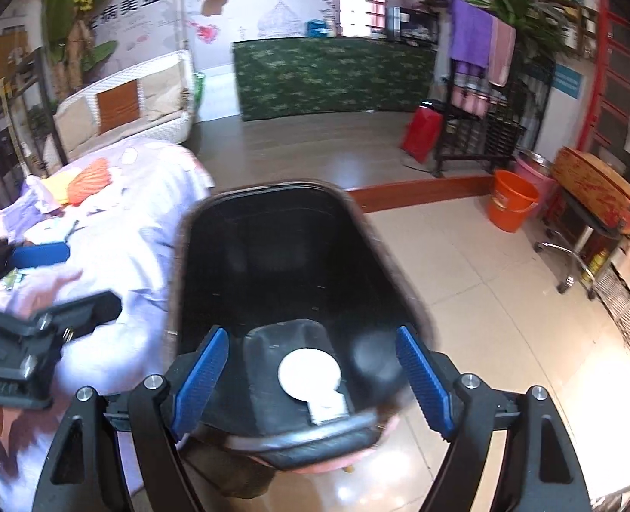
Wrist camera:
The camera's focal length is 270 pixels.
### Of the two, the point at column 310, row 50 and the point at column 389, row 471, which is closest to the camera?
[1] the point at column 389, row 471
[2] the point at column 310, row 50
1

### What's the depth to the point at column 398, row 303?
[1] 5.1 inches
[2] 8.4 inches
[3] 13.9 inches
2

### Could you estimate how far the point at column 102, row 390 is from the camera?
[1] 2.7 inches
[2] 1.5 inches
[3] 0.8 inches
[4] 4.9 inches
4

